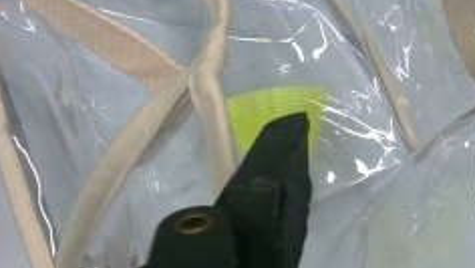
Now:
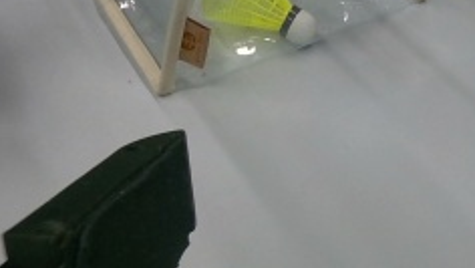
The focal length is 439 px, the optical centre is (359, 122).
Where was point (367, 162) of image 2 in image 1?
out of view
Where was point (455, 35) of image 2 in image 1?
[444, 229]
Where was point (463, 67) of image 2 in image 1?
out of view
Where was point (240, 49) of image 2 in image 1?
hidden
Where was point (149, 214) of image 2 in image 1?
on the gripper
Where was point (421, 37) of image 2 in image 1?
[402, 228]
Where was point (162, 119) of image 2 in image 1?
out of view
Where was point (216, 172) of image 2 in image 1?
out of view
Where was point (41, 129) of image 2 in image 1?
out of view
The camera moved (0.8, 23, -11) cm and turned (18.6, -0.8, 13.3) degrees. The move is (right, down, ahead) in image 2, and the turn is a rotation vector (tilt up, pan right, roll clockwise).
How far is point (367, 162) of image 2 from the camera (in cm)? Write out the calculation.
In image 1: out of view, so can't triangulate
Estimated depth ≈ 28.9 cm
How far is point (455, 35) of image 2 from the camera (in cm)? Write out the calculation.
In image 1: (444, 229)
Lens distortion: small
With the camera's turn undone = (444, 229) rotated by (-18.6, 0.8, -13.3) degrees = (506, 370)
Disparity in y = 370 - 35 = 335 px
Pixels from centre = 370 - 122 = 248 px
Depth = (focal length × move down - pixels from centre × move ahead) / disparity = (439 × 23 - 248 × (-11)) / 335 = (10097 - (-2728)) / 335 = 12825 / 335 = 38.3 cm
